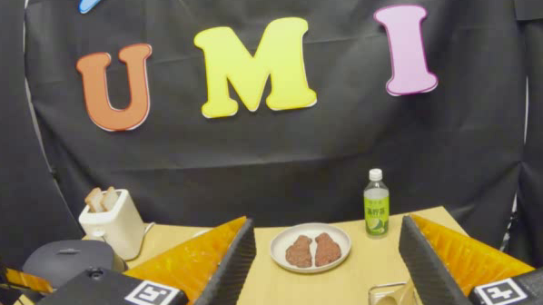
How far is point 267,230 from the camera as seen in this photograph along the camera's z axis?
85.0cm

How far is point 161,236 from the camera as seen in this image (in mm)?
861

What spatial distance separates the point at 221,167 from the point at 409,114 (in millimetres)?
629

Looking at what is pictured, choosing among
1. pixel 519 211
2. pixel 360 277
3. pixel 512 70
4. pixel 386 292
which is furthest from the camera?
pixel 519 211

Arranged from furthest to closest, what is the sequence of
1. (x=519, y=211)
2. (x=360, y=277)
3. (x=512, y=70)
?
(x=519, y=211) > (x=512, y=70) > (x=360, y=277)

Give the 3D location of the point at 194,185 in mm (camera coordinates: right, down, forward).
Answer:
(-262, 133, 966)

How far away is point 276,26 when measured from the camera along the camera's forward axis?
2.688 ft

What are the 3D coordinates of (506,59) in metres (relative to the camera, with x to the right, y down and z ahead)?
(0.806, -0.337, 0.713)

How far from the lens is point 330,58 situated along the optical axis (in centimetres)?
82.7

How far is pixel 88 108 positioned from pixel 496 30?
147.8cm

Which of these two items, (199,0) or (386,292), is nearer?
(386,292)

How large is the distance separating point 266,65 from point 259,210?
1.749 feet

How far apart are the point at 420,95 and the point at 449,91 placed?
0.11 metres

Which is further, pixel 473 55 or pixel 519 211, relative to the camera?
pixel 519 211

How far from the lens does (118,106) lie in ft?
2.91

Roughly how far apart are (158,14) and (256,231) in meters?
0.83

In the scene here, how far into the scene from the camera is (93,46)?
2.643 ft

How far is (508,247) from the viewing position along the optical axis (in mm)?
894

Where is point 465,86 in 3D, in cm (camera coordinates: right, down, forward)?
(63.3, -22.7, 77.9)

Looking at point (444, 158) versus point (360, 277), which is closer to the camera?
point (360, 277)

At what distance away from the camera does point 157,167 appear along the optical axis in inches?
37.59

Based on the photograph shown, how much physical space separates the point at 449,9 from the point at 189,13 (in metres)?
0.86

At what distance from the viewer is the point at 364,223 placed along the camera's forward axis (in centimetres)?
78.2
